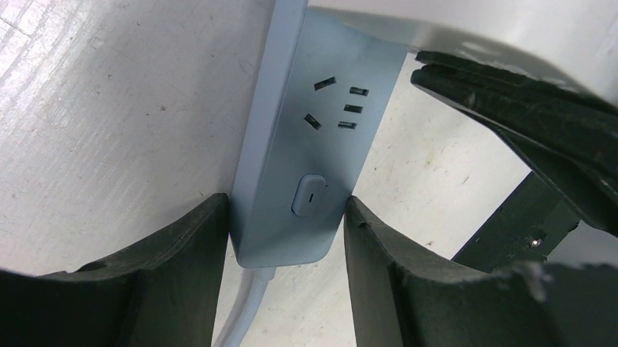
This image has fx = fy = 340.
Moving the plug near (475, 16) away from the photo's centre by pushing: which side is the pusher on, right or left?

left

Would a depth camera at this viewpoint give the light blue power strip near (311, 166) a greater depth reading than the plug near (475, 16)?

yes

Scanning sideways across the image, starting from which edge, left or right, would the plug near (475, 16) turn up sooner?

right

